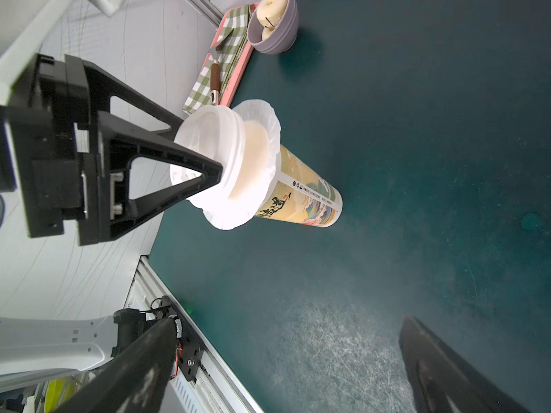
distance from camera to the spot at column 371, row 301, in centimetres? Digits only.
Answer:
28.3
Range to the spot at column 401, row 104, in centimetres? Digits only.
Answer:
31.4
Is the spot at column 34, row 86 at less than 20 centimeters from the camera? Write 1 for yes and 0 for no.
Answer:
1
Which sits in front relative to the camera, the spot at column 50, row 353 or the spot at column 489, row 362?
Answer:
spot at column 489, row 362
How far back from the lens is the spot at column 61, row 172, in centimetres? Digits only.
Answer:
11.6
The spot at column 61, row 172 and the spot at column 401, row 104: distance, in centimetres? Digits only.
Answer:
36.1
